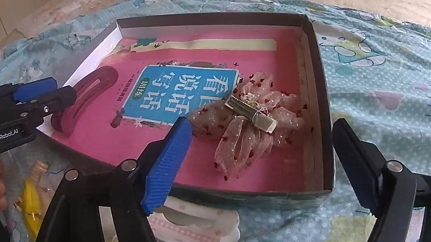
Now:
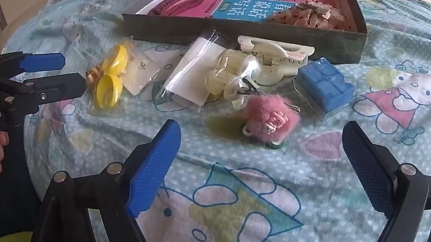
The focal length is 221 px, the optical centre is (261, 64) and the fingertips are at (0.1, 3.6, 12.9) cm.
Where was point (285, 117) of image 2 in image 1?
out of view
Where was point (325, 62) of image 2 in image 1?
out of view
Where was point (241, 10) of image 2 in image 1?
[158, 99]
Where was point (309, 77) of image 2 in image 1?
out of view
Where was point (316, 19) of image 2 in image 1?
[253, 137]
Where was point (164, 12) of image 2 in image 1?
[67, 114]
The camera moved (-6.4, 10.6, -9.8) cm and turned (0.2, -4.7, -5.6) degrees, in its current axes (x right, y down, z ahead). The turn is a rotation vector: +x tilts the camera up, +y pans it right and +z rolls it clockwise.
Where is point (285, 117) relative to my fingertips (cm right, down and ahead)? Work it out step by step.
Same point in image 1: out of view, so can't triangulate
Depth by eye ≈ 14.1 cm
Right of the camera = (x - centre x) * depth / focal length = (285 - 261) * 14.1 / 221 = 1.5 cm
Down from the camera = (y - centre y) * depth / focal length = (117 - 64) * 14.1 / 221 = 3.4 cm
From the fingertips = (right, down, depth) - fingertips = (1.5, 3.4, 14.1) - (0.1, 3.6, 12.9) = (1.4, -0.2, 1.2) cm
Between the fingers? maybe
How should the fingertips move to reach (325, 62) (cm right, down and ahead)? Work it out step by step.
Same point in image 1: out of view, so can't triangulate
Depth by eye ≈ 17.9 cm
Right of the camera ≈ 5.4 cm
Down from the camera ≈ -0.2 cm
From the fingertips = (right, down, depth) - fingertips = (5.4, -0.2, 17.9) - (0.1, 3.6, 12.9) = (5.3, -3.8, 5.0) cm
Between the fingers? no
